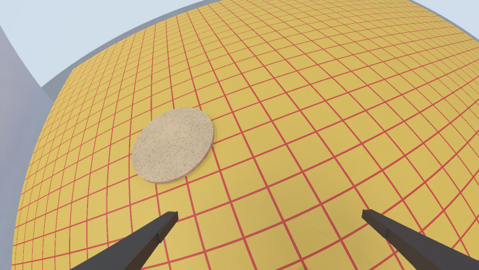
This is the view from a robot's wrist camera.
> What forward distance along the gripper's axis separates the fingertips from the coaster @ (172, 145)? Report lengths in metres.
To be level with the coaster @ (172, 145), the gripper must still advance 0.120 metres.
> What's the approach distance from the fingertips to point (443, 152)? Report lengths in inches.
Measured along the approach axis, the fingertips are short of point (443, 152) by 2.6 inches.
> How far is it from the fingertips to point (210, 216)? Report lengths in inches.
Straight-line range from the fingertips to point (210, 216): 3.4 inches.
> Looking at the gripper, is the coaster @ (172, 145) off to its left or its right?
To reach the coaster @ (172, 145), the hand has to go left.
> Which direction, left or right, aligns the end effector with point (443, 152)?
Relative to the gripper, point (443, 152) is on the right.
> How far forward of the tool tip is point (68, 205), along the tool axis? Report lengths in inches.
The approach-axis offset between the TCP and point (68, 205) is 3.5 inches.
